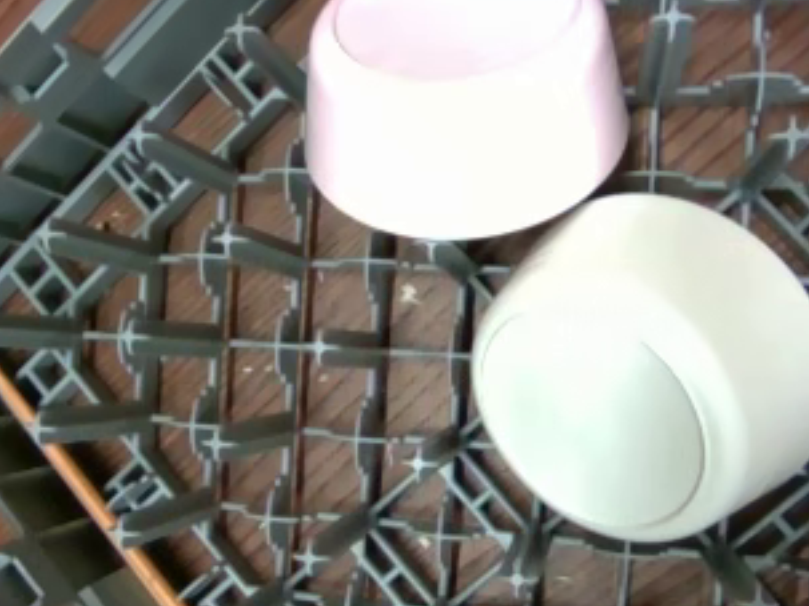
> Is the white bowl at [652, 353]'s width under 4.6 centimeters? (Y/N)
N
